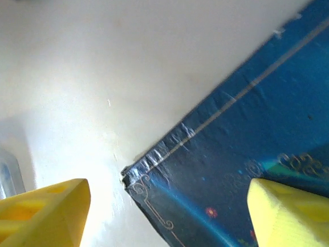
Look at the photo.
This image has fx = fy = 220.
To line up with the dark blue book seen at (270,138), the gripper must shift right.
In the gripper's frame, the dark blue book seen at (270,138) sits relative to its pointing line, up or down, at 24 mm up.
